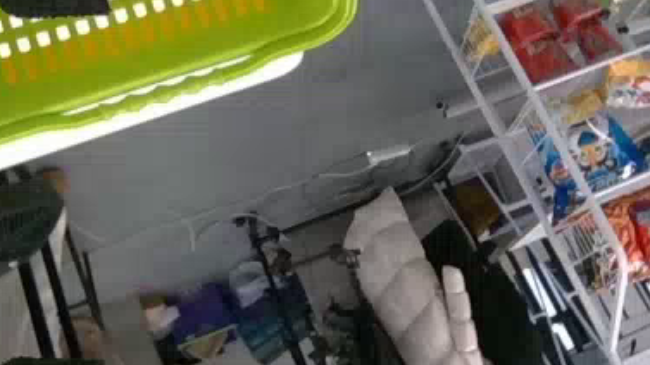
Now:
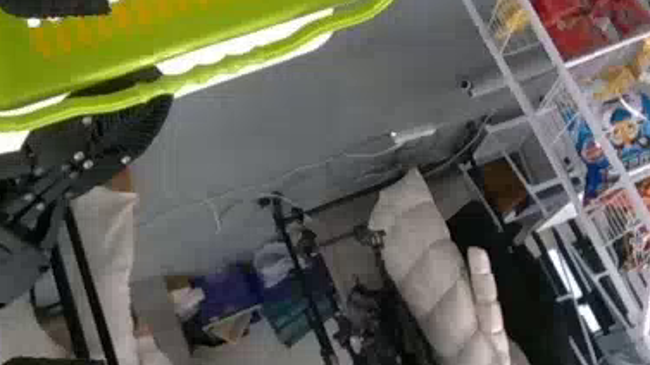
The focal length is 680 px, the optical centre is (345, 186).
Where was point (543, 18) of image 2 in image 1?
[513, 42]
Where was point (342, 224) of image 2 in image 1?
[317, 243]
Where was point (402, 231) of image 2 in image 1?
[377, 250]
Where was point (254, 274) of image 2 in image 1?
[229, 293]
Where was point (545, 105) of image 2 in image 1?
[516, 127]
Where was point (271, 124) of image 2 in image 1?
[247, 144]
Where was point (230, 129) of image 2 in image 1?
[205, 149]
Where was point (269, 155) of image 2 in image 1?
[245, 174]
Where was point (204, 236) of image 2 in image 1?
[179, 255]
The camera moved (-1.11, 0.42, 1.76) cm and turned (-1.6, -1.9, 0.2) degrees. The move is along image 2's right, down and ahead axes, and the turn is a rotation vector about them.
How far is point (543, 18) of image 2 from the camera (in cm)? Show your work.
Same point in image 1: (513, 42)
Lens distortion: small
With the camera's turn undone = (513, 42) rotated by (1.6, 1.9, -0.2) degrees = (538, 20)
Disparity in x = 538 − 543 = -5 px, too small to triangulate
Estimated depth ≈ 166.6 cm
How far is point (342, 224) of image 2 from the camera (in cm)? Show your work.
Same point in image 1: (317, 243)
Lens distortion: small
With the camera's turn undone = (317, 243) rotated by (1.6, 1.9, -0.2) degrees = (340, 224)
Disparity in x = 340 − 342 = -2 px, too small to triangulate
Estimated depth ≈ 378.0 cm
